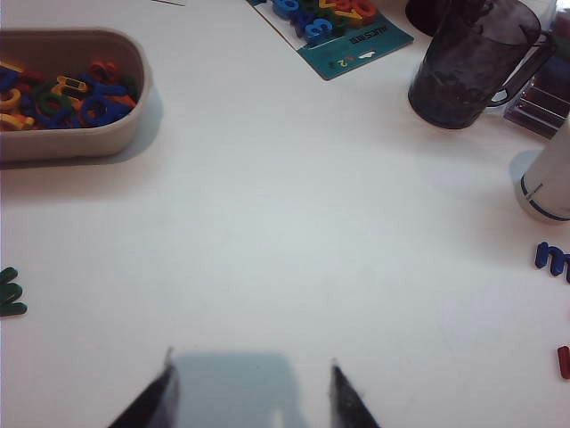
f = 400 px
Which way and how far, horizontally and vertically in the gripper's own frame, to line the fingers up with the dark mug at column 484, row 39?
right 15.4 centimeters, up 3.1 centimeters

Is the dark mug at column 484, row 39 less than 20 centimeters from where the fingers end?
no

